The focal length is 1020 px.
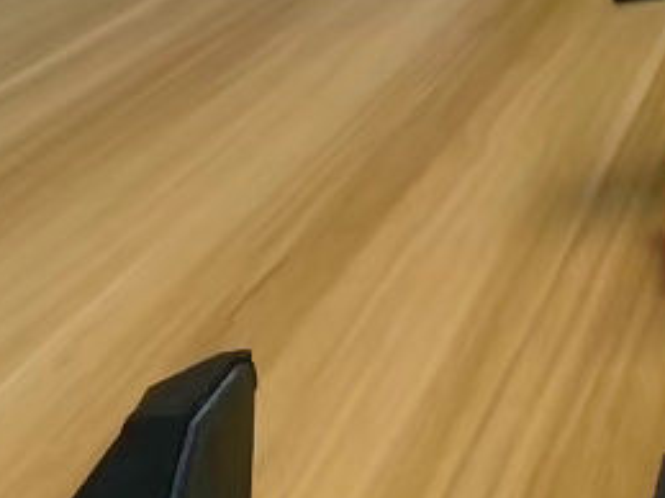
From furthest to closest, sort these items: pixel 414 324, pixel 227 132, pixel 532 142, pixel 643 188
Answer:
pixel 227 132 > pixel 532 142 > pixel 643 188 > pixel 414 324

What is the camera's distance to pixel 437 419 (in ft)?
1.043

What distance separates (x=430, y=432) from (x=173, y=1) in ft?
1.638

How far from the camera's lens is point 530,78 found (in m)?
0.544

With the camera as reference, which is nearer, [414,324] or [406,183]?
[414,324]

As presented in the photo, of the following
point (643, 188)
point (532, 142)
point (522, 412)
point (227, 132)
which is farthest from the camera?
point (227, 132)

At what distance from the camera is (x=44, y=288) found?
16.43 inches

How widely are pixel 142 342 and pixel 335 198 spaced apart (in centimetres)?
11.8

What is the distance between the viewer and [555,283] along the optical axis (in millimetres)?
375

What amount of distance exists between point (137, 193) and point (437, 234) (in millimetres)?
149

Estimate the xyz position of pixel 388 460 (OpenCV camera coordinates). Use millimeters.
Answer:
(18, 64, 305)

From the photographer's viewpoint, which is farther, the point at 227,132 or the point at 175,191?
the point at 227,132

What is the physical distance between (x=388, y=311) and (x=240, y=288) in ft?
0.206

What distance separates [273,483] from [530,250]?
0.498ft

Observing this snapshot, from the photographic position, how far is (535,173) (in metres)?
0.452

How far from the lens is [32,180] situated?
50.7 cm

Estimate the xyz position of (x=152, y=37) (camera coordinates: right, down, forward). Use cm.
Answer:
(-11.2, -13.4, 66.8)

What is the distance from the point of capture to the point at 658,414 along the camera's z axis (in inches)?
12.04

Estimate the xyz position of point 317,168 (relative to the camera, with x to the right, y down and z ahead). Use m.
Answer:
(-0.006, -0.037, 0.482)

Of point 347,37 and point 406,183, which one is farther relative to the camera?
point 347,37

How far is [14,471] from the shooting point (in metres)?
0.323

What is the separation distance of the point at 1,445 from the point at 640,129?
316 mm

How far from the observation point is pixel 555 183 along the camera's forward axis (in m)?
0.440
